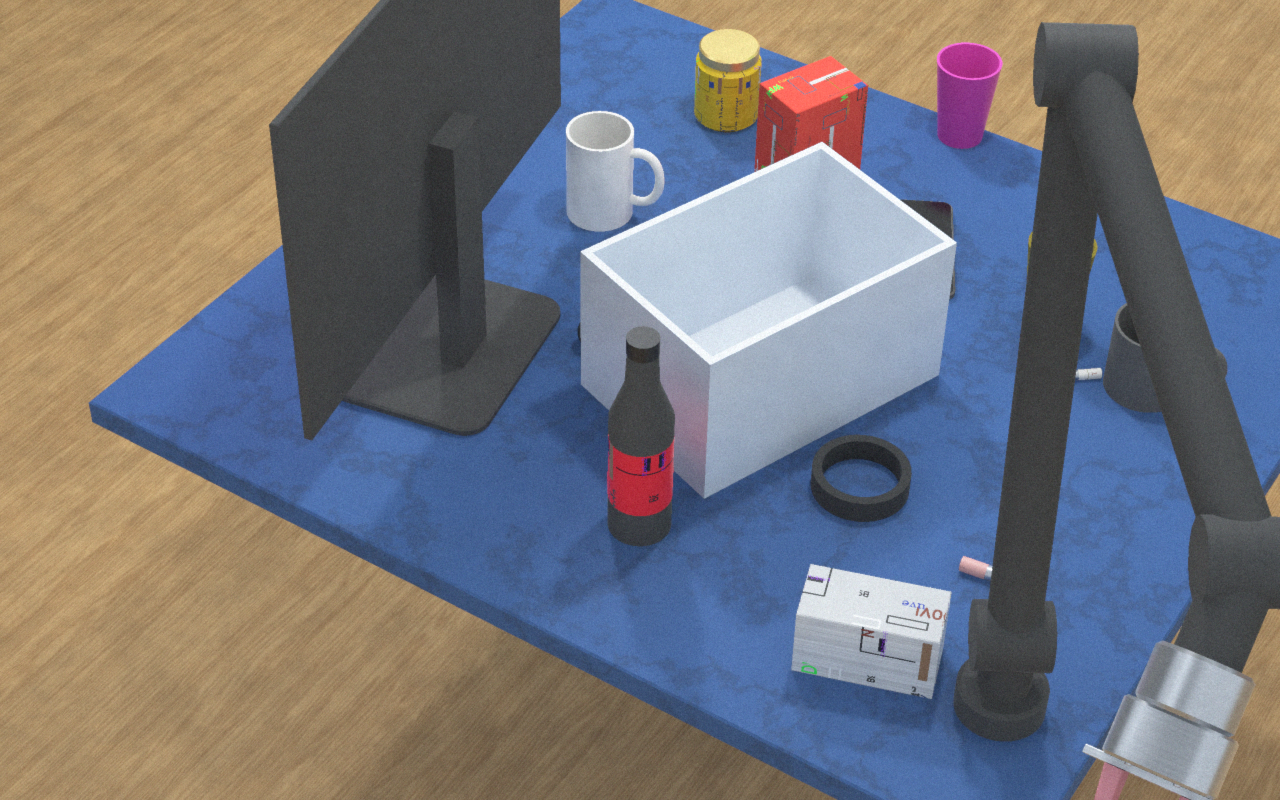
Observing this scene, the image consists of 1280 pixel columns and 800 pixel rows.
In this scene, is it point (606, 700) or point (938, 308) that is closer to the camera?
point (938, 308)

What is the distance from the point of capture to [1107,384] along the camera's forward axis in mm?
2348

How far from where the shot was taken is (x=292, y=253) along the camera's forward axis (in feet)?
6.45

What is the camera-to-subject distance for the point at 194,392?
2335 mm

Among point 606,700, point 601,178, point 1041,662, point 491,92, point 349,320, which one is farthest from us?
point 606,700

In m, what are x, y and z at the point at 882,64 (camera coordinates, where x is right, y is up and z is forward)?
(0.398, 0.550, 3.864)

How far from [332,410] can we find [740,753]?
2.871 ft

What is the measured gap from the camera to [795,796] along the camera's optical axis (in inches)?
108.33

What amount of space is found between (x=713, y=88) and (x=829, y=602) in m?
0.79

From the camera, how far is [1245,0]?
4021 mm

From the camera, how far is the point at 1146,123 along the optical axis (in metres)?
3.75

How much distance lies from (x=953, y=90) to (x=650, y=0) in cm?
147.6

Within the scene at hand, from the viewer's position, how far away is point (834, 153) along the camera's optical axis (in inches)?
92.84

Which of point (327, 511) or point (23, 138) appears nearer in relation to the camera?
point (327, 511)

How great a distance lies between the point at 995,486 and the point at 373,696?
0.94 meters

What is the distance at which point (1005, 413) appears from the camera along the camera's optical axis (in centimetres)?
232.9

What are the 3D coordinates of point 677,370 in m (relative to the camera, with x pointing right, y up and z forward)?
(0.035, 0.027, 2.175)
